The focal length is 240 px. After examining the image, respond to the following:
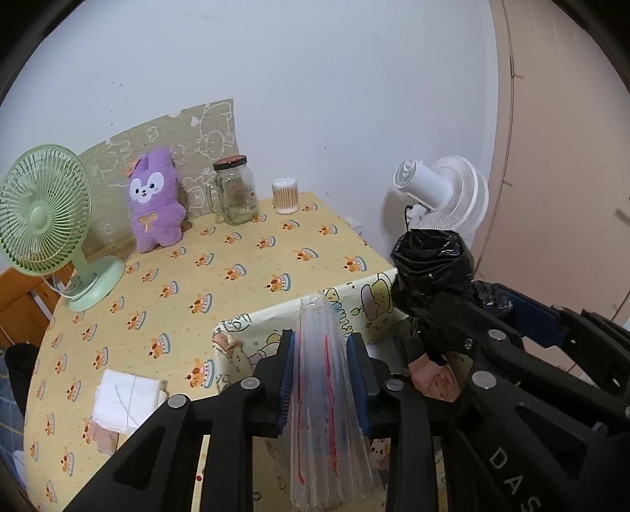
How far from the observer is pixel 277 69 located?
414mm

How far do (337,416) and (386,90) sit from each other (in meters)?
0.762

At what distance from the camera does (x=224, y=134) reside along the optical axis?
0.468 meters

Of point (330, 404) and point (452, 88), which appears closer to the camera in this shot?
point (330, 404)

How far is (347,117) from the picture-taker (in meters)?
0.552

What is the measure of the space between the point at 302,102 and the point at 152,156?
14.90 inches

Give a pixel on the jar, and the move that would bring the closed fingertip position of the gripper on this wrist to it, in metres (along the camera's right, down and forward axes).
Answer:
(234, 193), offset (-0.167, -0.201, 0.322)

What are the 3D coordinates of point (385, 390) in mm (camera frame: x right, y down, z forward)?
(22, 37, 70)

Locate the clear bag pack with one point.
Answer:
(327, 378)

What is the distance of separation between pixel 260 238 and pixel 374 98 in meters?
0.517

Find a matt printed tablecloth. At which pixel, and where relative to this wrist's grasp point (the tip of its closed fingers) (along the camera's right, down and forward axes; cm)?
(236, 276), offset (-12.4, -3.4, 22.9)

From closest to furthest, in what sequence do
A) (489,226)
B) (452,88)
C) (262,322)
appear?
(262,322) → (452,88) → (489,226)

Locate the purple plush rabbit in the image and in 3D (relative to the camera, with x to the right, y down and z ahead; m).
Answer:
(156,205), at (-0.332, -0.144, 0.403)

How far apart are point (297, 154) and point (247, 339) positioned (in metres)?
0.538

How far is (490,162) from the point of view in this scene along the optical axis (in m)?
0.798

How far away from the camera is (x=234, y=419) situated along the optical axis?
5.7cm

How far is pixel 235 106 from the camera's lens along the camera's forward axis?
0.437 m

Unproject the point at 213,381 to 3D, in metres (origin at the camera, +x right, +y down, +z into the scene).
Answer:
(-0.111, 0.112, 0.224)

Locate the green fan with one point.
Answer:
[47,221]

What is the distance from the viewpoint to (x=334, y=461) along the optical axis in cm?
6.4

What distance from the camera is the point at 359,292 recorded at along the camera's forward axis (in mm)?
187

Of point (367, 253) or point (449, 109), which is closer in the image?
point (367, 253)
